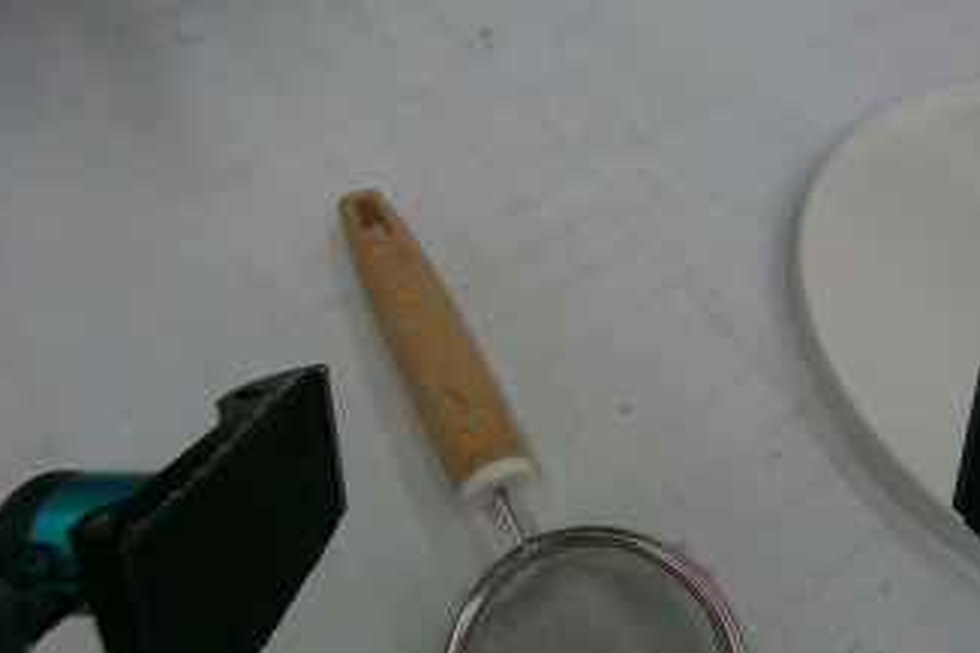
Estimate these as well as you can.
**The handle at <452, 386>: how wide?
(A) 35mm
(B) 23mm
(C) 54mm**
B

